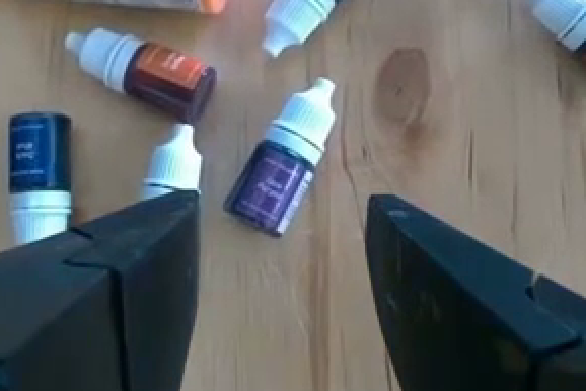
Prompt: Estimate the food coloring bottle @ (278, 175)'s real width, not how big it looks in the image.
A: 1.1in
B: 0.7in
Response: B

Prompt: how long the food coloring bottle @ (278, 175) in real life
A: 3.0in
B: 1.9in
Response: B

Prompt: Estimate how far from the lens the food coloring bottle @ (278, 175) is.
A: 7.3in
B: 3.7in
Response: A

